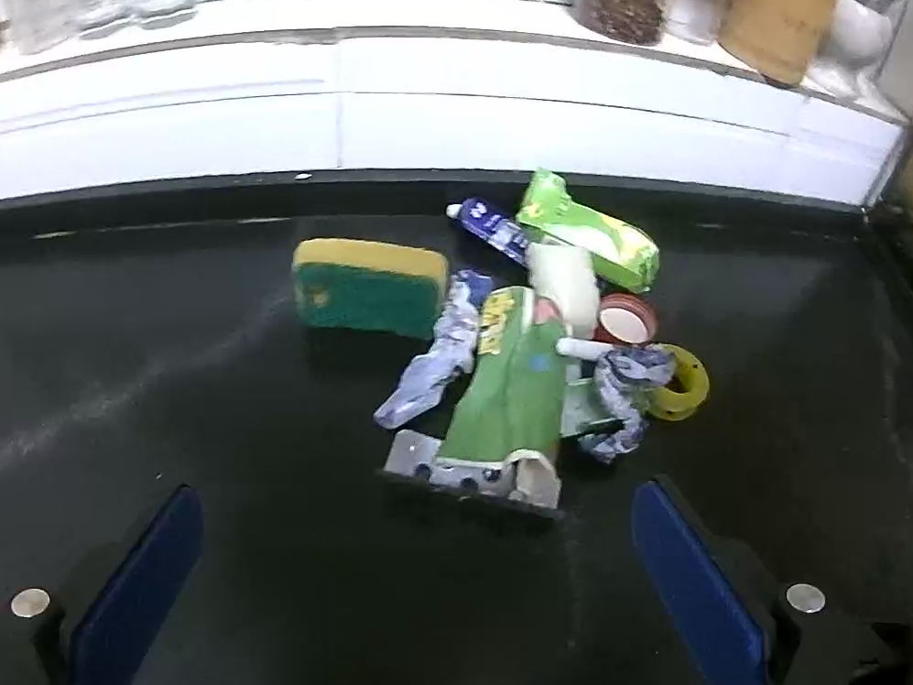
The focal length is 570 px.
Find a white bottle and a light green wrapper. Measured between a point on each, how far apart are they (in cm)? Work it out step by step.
White bottle: pixel (561, 280), depth ~ 40.7 cm
Light green wrapper: pixel (585, 229), depth ~ 43.6 cm
Gap across the image ~ 5.3 cm
Depth gap = 43.6 - 40.7 = 2.9 cm
Total distance = sqrt(gap across the image**2 + depth gap**2) = sqrt(5.3**2 + 2.9**2) = 6.0 cm
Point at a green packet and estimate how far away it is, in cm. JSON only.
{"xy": [506, 393], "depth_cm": 32.7}
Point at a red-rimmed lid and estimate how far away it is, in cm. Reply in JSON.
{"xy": [626, 321], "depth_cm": 42.0}
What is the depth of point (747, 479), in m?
0.343
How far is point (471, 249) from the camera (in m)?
0.474
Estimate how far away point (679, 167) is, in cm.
48.8
